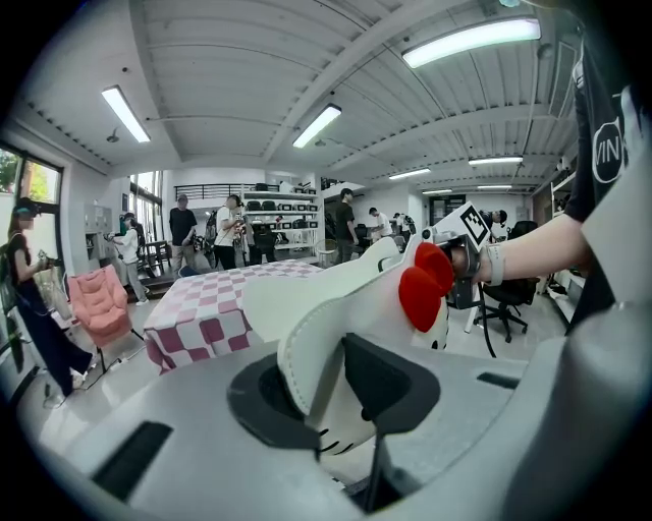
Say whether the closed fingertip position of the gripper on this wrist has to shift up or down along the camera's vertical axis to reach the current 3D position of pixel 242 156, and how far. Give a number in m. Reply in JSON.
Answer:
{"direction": "up", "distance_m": 2.622}

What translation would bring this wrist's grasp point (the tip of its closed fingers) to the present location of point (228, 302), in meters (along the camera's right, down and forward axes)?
(-0.355, 0.100, 0.368)

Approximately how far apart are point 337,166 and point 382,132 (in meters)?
1.863

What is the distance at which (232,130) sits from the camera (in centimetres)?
206.0

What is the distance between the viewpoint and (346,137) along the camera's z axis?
9.029ft

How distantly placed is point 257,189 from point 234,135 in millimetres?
1219

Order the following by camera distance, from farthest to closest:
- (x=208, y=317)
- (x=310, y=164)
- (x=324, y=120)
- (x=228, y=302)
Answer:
(x=310, y=164)
(x=324, y=120)
(x=228, y=302)
(x=208, y=317)

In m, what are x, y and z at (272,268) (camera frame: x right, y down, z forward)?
(-0.351, 0.056, 0.954)

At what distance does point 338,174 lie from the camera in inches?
183.90

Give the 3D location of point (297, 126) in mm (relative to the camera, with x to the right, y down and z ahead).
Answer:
(-538, -2456, 2291)

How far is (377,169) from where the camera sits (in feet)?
14.722

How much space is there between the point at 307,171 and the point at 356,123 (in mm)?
2175

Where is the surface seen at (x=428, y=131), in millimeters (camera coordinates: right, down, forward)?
(1900, -2408, 2076)

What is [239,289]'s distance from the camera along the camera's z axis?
60.0 centimetres

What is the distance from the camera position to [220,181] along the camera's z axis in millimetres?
6632

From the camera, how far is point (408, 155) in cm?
332.1

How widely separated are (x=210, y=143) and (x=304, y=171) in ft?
8.244

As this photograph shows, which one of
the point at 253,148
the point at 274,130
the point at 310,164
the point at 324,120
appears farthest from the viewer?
the point at 310,164

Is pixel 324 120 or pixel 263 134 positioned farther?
pixel 263 134

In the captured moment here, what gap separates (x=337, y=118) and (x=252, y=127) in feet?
5.062

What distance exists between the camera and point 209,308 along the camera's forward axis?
1.408ft

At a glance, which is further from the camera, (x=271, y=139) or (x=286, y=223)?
(x=286, y=223)

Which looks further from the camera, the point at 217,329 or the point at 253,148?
the point at 253,148

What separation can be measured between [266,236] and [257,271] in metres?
1.744

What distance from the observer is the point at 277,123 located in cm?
213.5

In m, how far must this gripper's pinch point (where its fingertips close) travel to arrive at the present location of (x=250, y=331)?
0.497
